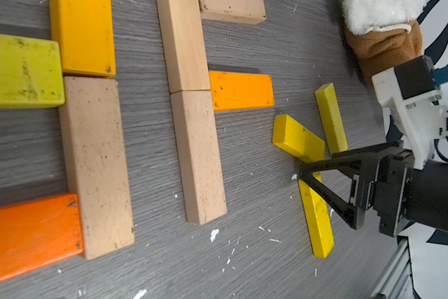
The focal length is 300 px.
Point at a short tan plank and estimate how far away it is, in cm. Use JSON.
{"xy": [92, 132], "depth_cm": 16.0}
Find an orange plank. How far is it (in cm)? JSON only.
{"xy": [239, 91], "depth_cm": 25.8}
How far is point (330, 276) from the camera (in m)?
0.39
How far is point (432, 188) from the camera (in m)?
0.26
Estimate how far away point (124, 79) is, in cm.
19.4
